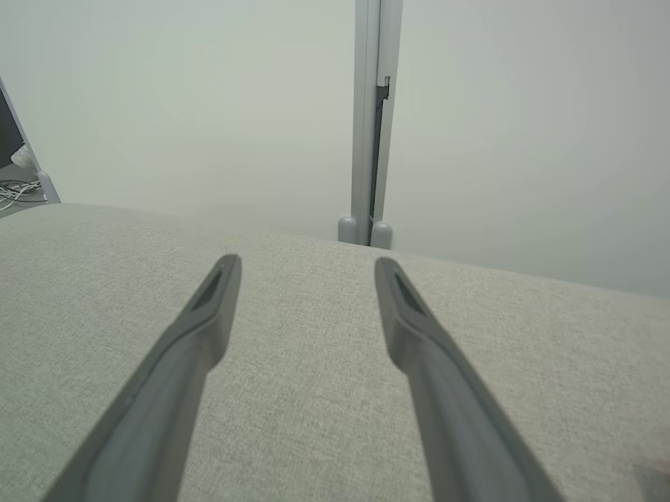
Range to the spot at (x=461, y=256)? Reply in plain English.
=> Close to 654 millimeters.
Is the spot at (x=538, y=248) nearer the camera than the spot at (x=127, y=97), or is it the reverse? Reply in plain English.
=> Going with the spot at (x=538, y=248).
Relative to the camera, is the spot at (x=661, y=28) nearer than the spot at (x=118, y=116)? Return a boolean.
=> True
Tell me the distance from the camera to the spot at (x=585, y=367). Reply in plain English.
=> 245 millimeters or so.
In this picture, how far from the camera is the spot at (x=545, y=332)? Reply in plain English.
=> 276 millimeters or so.
